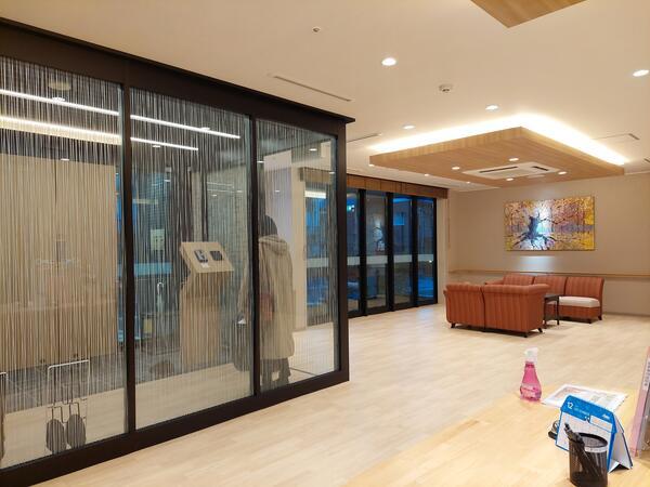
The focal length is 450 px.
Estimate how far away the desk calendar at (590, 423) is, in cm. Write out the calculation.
Endpoints: (557, 427), (632, 463)
Real span ≈ 23.3 cm
Span in the image = √((632 − 557)² + (463 − 427)²) = 83 px
Distance = focal length × real span / span in the image = 450 × 23.3 / 83 = 126.3 cm
